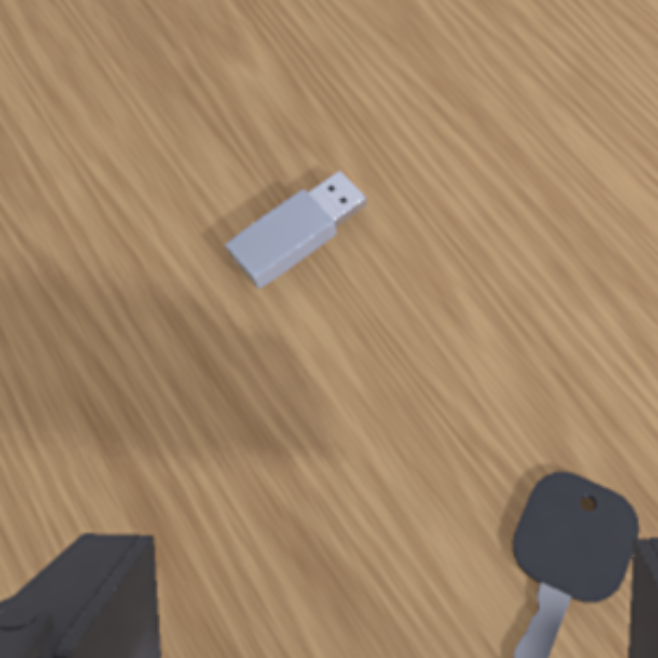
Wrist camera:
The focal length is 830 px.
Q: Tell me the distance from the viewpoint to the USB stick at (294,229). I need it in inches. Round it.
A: 9 inches
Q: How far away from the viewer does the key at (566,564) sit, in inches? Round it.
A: 7 inches
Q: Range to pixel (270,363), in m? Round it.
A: 0.22 metres
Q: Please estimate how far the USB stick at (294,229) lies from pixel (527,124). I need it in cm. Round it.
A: 8 centimetres
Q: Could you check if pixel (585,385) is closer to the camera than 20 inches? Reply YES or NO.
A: YES
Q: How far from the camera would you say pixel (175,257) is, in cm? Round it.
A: 24 centimetres
